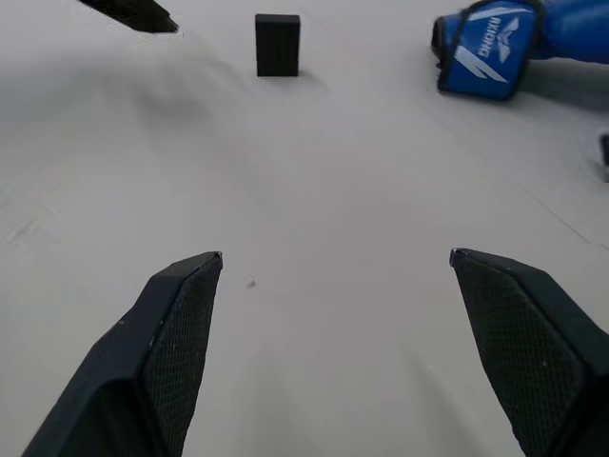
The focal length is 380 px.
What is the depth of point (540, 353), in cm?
6.6
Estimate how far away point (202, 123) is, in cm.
32.3
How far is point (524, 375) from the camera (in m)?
0.070
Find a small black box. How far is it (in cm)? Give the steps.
Location: (278, 30)
Endpoints: (256, 45), (299, 45)
Span in the image = 299 - 256 = 43 px
True span: about 4.1 cm
Distance = focal length * true span / span in the image = 380 * 4.1 / 43 = 36.2 cm
